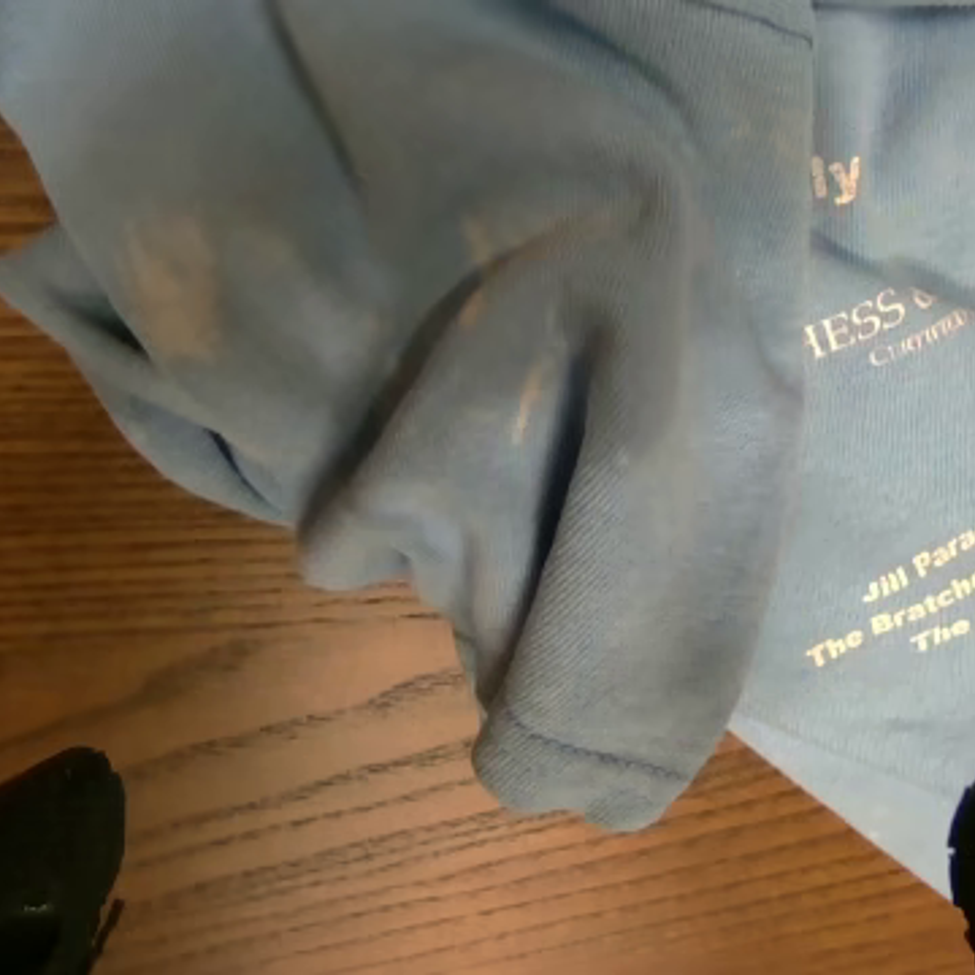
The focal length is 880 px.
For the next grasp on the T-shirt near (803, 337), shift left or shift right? right
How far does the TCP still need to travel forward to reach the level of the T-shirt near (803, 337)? 6.9 cm
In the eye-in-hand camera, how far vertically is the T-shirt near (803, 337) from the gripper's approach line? up 3.1 cm
